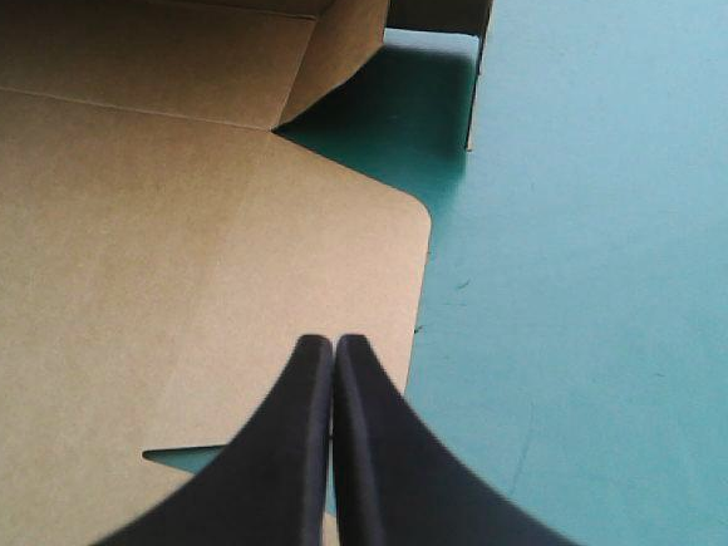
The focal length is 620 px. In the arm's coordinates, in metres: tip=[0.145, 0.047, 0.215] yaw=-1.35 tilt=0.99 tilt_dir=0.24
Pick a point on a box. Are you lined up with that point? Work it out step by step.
Box: at (114, 259)
Spot straight below the gripper: (333, 515)
Gap right in the picture ≈ -0.105 m
Gap up in the picture ≈ 0.110 m
Picture right, in the arm's axes = (cos(yaw), sin(yaw)) = (cos(-1.35), sin(-1.35)) = (0.219, -0.976)
Picture up, in the arm's axes = (-sin(yaw), cos(yaw)) = (0.976, 0.219)
Move = gap right * picture right + gap up * picture up = -0.105 * (0.219, -0.976) + 0.110 * (0.976, 0.219) = (0.084, 0.127) m
Target = tip + move = (0.145, 0.047) + (0.084, 0.127) = (0.229, 0.174) m
Length of the move = sqrt(0.084^2 + 0.127^2) = 0.152 m
Lined up (within 0.02 m)? 0.152 >= 0.02, so no
